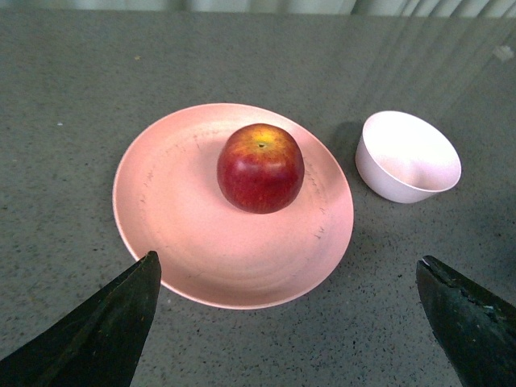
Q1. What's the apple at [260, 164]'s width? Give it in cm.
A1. 7.6

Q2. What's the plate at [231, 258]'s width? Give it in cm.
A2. 21.6

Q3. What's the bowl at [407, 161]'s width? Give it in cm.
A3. 11.3

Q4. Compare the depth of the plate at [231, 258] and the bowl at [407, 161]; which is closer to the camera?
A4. plate

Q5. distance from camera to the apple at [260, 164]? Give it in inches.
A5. 10.3

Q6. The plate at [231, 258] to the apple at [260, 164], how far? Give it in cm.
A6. 8.7

